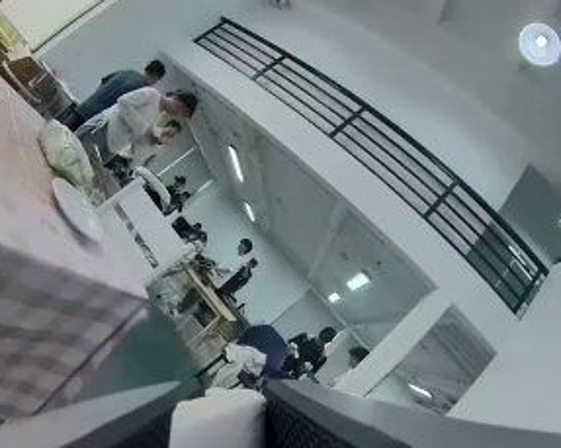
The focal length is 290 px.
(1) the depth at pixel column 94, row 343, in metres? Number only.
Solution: 0.46
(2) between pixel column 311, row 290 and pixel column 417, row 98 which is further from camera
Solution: pixel column 311, row 290
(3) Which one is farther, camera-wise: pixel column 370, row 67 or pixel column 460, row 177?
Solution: pixel column 370, row 67
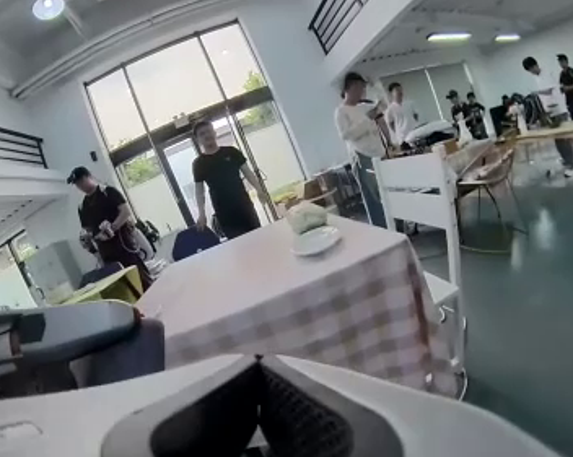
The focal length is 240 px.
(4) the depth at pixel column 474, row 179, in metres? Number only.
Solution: 1.41
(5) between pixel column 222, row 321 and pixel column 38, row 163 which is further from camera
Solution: pixel column 38, row 163
